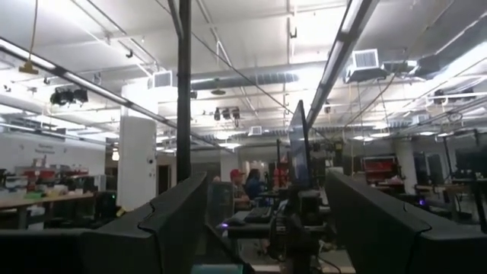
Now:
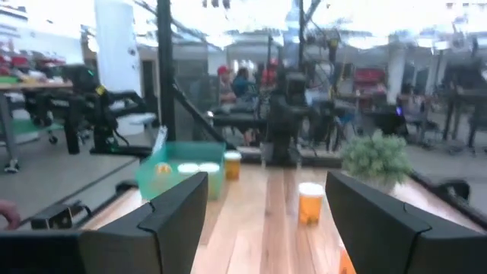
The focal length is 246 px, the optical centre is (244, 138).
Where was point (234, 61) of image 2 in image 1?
[246, 162]
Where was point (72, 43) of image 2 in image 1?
[97, 154]
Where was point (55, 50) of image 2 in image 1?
[80, 162]
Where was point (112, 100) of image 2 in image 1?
hidden
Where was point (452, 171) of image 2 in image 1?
out of view
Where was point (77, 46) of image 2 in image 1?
[101, 157]
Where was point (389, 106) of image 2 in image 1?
[410, 198]
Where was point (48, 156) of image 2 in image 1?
out of view
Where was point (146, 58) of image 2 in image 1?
[162, 164]
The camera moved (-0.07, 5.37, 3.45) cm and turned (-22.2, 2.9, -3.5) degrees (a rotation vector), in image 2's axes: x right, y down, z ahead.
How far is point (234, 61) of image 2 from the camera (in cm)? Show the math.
In image 1: (246, 162)
Lens distortion: small
Without the rotation = (246, 162) rotated by (22.2, -2.9, 3.5) degrees = (235, 64)
Disparity in y = 64 - 61 = 3 px, too small to triangulate
Estimated depth: about 367.4 cm
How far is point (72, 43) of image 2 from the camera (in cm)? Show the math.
In image 1: (97, 154)
Lens distortion: small
Without the rotation = (97, 154) rotated by (22.2, -2.9, 3.5) degrees = (72, 44)
Disparity in y = 44 - 43 = 1 px, too small to triangulate
Estimated depth: about 392.6 cm
